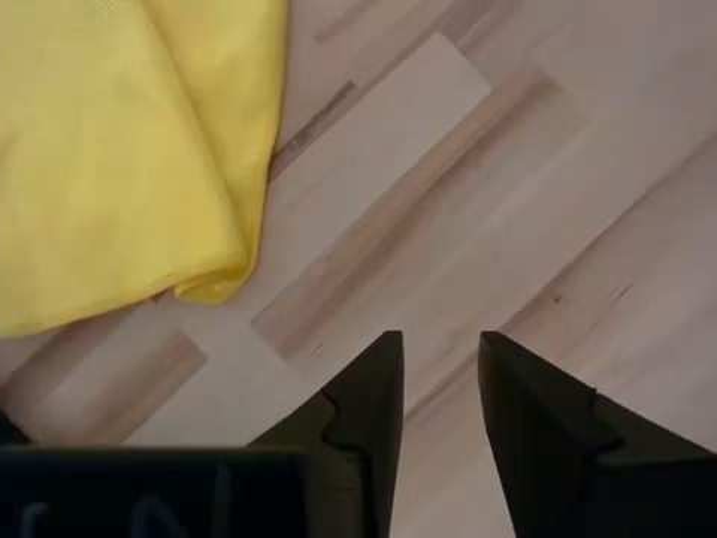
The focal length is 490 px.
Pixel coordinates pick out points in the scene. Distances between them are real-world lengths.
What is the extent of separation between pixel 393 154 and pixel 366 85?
0.124 feet

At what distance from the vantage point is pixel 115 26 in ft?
0.781

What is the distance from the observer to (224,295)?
0.841 feet

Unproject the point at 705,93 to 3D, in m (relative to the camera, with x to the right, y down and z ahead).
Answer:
(0.181, -0.092, 0.237)

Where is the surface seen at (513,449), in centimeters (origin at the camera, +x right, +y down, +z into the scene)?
(2.7, 3.1, 8.1)

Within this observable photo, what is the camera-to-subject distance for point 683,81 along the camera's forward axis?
23.8 centimetres

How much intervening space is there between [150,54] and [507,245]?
0.200 metres

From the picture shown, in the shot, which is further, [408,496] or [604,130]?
[408,496]

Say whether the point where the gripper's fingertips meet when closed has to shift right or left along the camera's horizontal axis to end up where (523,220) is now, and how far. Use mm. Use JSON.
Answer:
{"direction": "right", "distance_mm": 68}

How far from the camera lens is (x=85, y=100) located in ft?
0.811

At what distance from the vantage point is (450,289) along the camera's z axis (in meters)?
0.255

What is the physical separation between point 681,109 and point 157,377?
313 mm

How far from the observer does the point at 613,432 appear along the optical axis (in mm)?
60

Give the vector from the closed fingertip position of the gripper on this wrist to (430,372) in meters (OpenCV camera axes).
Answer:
(0.020, 0.036, 0.151)

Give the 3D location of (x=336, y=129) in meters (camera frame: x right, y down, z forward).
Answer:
(-0.011, -0.073, 0.254)

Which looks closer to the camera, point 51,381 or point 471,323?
point 471,323

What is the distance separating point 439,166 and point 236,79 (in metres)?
0.111

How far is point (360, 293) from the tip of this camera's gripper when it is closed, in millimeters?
152

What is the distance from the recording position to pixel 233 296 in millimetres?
264

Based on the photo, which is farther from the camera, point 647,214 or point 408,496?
point 408,496

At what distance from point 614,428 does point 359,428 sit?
0.034 metres

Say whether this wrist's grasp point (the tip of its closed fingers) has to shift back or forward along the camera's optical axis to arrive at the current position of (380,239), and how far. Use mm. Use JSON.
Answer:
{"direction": "forward", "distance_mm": 148}

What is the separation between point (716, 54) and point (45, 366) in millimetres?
394

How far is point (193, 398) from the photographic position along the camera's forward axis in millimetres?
270

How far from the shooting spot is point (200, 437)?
0.891ft
